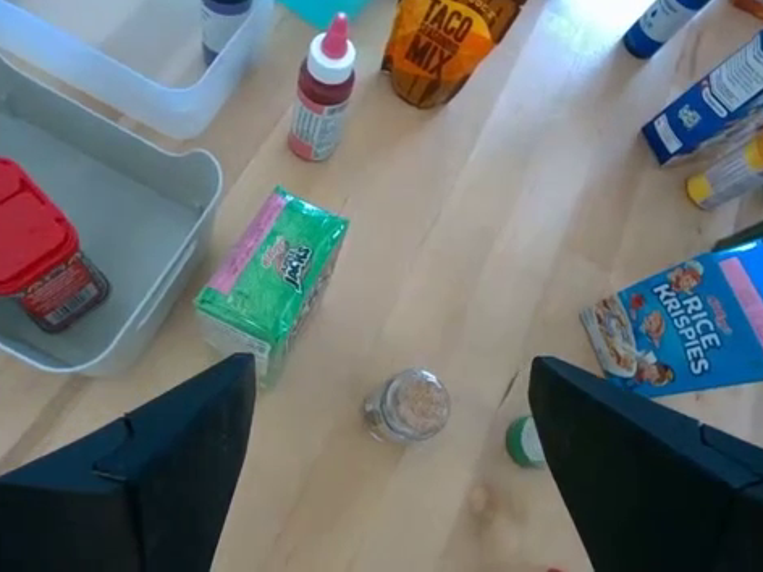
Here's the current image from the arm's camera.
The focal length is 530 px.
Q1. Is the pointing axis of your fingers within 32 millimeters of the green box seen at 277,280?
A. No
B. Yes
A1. A

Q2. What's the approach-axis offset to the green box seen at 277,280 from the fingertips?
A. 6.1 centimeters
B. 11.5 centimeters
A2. B

